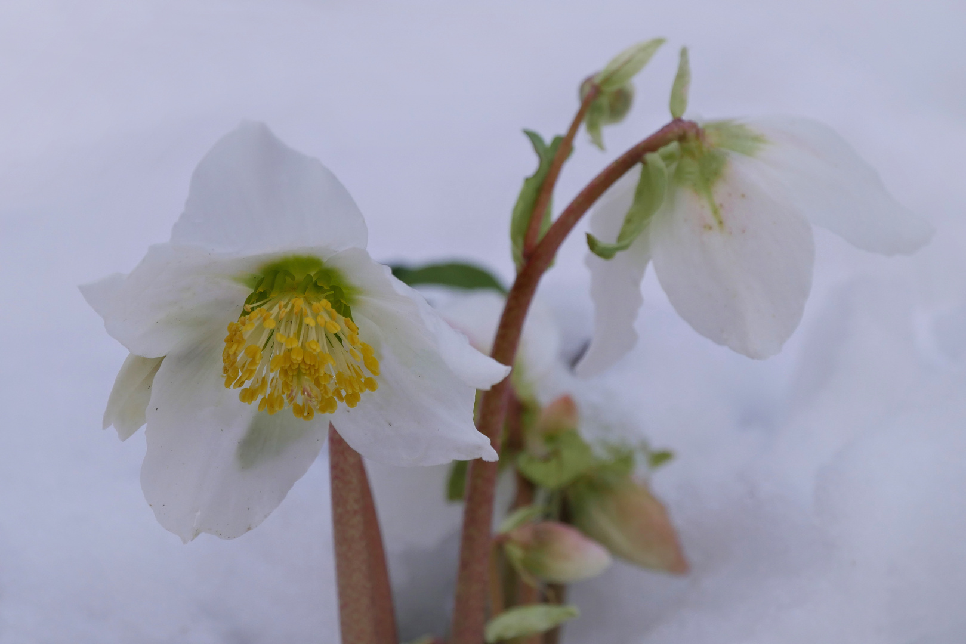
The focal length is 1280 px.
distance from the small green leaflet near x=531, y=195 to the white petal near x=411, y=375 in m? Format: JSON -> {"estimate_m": 0.040}
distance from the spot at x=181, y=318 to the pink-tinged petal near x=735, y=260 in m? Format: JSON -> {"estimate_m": 0.085}
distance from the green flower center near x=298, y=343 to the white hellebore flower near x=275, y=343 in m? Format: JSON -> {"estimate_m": 0.007}
